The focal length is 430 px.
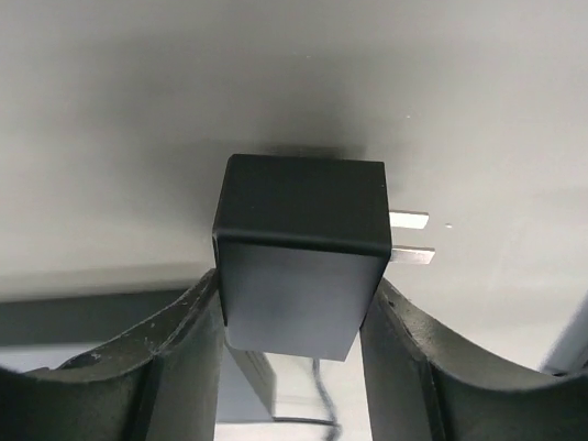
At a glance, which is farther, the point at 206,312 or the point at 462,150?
the point at 462,150

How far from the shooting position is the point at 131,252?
0.579 ft

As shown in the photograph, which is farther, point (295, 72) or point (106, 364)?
point (295, 72)

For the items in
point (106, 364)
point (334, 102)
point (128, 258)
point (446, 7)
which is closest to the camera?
point (106, 364)

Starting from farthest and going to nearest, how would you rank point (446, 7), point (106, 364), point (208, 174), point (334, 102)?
point (208, 174) → point (334, 102) → point (446, 7) → point (106, 364)

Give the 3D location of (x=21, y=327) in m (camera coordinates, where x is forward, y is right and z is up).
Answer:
(0.198, -0.124, -0.048)

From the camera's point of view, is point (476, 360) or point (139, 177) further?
point (139, 177)

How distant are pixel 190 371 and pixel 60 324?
0.14 metres

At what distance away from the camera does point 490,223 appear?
0.504 feet

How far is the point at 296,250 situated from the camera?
0.11 meters

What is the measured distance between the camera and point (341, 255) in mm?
105

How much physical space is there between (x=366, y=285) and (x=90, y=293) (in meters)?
0.14

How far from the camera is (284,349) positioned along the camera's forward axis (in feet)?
0.49

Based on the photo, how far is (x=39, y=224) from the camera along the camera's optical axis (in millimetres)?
167

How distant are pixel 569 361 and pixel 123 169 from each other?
245mm

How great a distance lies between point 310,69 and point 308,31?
1.0 centimetres

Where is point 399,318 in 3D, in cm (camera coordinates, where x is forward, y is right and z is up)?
(9.8, 2.4, -2.2)

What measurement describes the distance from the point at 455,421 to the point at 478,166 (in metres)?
0.10

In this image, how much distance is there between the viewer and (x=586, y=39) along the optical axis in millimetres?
104

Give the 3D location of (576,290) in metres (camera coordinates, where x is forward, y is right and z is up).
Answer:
(0.181, 0.122, -0.030)

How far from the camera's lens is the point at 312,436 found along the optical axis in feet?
1.12

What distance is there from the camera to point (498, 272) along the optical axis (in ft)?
0.57

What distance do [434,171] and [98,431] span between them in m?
0.12
